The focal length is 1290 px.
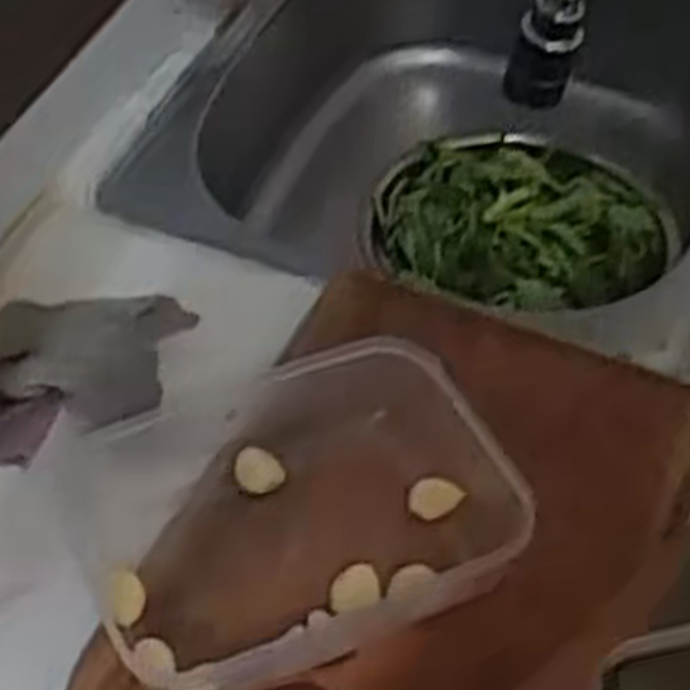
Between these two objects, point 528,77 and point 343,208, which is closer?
point 528,77

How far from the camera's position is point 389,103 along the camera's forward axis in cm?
116.5

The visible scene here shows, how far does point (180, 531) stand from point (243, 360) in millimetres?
154

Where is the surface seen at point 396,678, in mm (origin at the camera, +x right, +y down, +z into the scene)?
(23, 148, 564)

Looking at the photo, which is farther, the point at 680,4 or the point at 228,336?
the point at 680,4

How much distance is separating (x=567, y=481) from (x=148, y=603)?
0.742 feet

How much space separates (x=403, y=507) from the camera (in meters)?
0.631

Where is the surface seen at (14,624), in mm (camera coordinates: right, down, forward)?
(-162, 136, 617)

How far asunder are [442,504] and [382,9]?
636 millimetres

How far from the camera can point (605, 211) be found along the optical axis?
3.118 ft

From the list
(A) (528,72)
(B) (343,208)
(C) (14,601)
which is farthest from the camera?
(B) (343,208)

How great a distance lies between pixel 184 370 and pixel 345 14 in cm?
49.8

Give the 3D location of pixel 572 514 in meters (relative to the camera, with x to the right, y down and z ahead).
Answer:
(0.116, 0.087, 0.658)

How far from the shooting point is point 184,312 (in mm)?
733

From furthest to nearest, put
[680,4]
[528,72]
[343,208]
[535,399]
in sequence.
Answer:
[343,208]
[680,4]
[528,72]
[535,399]

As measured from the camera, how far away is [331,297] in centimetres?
71.4

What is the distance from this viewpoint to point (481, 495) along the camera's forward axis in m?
0.634

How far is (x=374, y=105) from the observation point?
3.797ft

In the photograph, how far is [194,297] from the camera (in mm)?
746

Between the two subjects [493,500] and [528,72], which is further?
[528,72]

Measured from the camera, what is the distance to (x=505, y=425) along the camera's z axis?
0.676m

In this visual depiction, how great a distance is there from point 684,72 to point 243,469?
23.30 inches

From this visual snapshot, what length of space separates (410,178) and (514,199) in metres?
0.078
